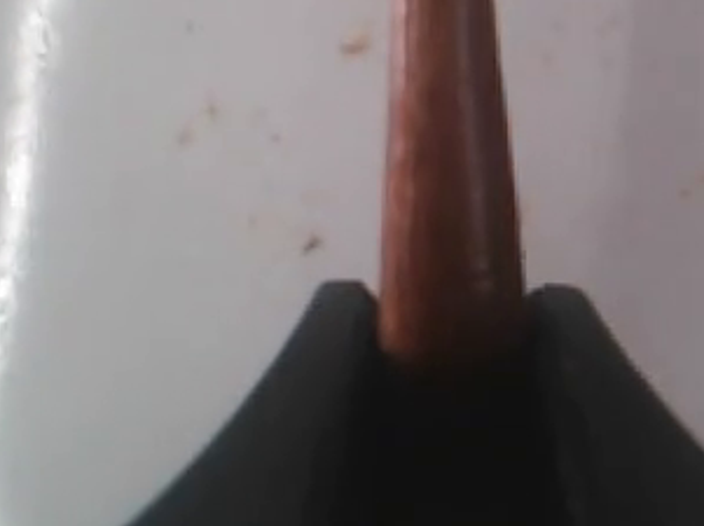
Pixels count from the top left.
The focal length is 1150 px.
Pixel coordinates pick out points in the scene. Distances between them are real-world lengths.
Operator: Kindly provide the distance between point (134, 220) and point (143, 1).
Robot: 2.9 centimeters
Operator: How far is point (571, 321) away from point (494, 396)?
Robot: 1.1 centimeters
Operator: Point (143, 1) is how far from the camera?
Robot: 15.1 centimeters
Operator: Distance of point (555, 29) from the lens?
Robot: 14.4 centimeters
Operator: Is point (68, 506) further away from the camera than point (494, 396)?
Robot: yes
